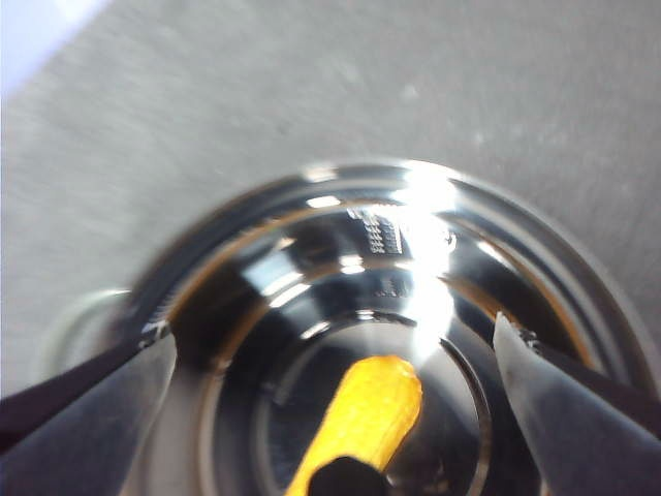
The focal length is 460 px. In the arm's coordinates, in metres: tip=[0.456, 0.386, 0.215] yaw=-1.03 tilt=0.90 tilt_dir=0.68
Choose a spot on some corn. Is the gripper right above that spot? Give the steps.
Corn: at (372, 408)
Spot straight below the gripper: (372, 408)
Offset right in the image ≈ 0.000 m
Offset up in the image ≈ 0.000 m
Image right, in the arm's axes = (cos(yaw), sin(yaw)) = (cos(-1.03), sin(-1.03)) = (0.515, -0.857)
Image up, in the arm's axes = (-sin(yaw), cos(yaw)) = (0.857, 0.515)
Move = offset right * image right + offset up * image up = 0.000 * (0.515, -0.857) + 0.000 * (0.857, 0.515) = (0.000, 0.000) m
New position = tip + move = (0.456, 0.386) + (0.000, 0.000) = (0.456, 0.386) m
Distance to move = sqrt(0.000^2 + 0.000^2) = 0.000 m
Lined up (within 0.02 m)? 0.000 < 0.02, so yes
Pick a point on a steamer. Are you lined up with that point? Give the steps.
Steamer: at (412, 186)
Spot straight below the gripper: (372, 408)
Offset right in the image ≈ 0.027 m
Offset up in the image ≈ 0.091 m
Image right, in the arm's axes = (cos(yaw), sin(yaw)) = (cos(-1.03), sin(-1.03)) = (0.515, -0.857)
Image up, in the arm's axes = (-sin(yaw), cos(yaw)) = (0.857, 0.515)
Move = offset right * image right + offset up * image up = 0.027 * (0.515, -0.857) + 0.091 * (0.857, 0.515) = (0.092, 0.024) m
New position = tip + move = (0.456, 0.386) + (0.092, 0.024) = (0.548, 0.410) m
Distance to move = sqrt(0.092^2 + 0.024^2) = 0.095 m
Lined up (within 0.02 m)? 0.095 >= 0.02, so no
